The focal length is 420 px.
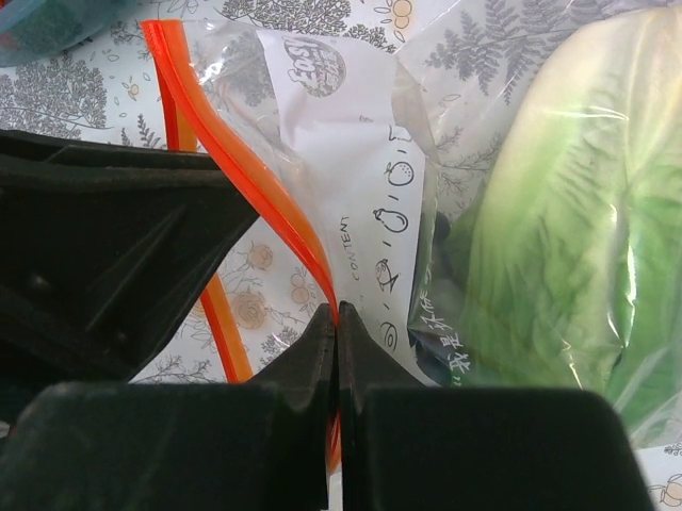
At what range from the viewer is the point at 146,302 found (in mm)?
135

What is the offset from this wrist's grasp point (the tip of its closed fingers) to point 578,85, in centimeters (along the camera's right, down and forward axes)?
(8.8, -8.3, 0.2)

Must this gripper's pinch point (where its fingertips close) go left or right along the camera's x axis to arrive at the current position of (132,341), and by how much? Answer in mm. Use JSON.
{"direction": "left", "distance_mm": 64}

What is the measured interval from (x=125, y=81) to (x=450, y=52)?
0.780ft

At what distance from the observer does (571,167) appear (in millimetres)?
150

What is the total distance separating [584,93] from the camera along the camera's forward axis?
0.149m

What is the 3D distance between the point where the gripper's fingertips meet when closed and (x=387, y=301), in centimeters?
2.0

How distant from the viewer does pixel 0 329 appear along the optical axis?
0.324 feet

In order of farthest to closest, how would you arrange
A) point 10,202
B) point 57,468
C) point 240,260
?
1. point 240,260
2. point 10,202
3. point 57,468

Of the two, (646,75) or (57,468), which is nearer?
(57,468)

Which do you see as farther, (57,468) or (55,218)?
(55,218)

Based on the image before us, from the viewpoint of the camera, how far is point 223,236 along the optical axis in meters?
0.149

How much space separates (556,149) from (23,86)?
0.411m

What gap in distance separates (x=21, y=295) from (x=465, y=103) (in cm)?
22.1

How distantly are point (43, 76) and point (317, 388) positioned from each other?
1.303 ft

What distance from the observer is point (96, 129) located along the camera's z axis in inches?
12.81

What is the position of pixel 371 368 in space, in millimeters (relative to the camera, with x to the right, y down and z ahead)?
(6, 23, 88)

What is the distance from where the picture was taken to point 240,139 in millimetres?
131

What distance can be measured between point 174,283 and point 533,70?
0.209 meters

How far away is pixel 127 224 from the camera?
123 millimetres

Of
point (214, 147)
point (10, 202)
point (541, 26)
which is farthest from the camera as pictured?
point (541, 26)

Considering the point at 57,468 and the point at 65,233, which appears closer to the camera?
the point at 57,468

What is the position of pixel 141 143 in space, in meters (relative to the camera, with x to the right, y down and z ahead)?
(-0.150, -0.088, 0.312)

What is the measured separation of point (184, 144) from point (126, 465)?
151 millimetres

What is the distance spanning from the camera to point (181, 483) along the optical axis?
30 mm

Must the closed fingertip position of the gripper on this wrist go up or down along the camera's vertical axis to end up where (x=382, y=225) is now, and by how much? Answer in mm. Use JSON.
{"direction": "up", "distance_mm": 30}

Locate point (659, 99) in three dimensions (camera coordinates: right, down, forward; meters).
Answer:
(0.105, -0.053, 0.136)
